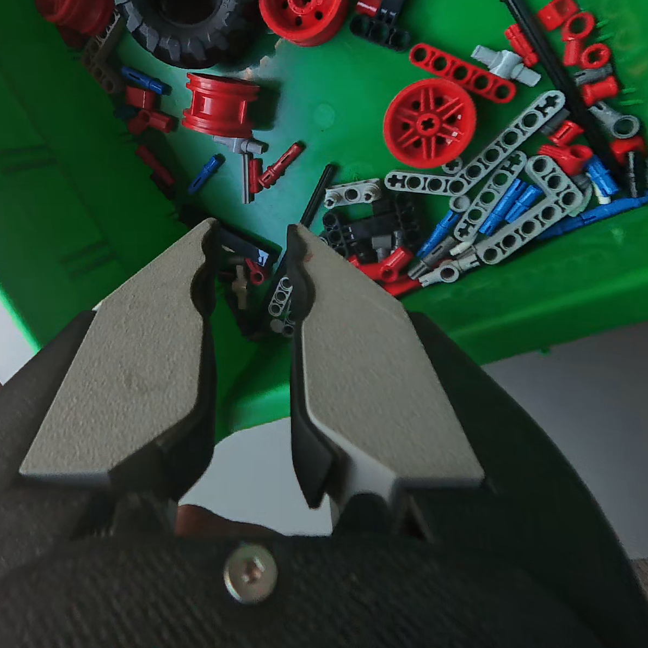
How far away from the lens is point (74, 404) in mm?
70

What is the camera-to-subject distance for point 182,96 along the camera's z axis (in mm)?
187

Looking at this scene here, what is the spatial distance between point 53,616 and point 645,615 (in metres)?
0.066

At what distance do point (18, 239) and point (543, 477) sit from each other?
0.547 feet

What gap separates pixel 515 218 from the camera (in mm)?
180

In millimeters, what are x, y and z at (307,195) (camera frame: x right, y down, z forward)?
(-9, -61, 197)

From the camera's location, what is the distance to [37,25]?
0.547ft

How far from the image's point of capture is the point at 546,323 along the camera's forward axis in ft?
0.504

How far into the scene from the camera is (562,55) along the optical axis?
154 millimetres

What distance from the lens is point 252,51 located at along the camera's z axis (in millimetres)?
171

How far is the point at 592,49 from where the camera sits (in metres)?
0.147

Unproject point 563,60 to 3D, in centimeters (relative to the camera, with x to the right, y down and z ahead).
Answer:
(7.9, -9.1, 15.2)

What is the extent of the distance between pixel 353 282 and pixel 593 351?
14.4cm

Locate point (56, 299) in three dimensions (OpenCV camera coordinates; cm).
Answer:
(-10.1, -1.0, 15.0)

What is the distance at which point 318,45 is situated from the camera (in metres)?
0.164
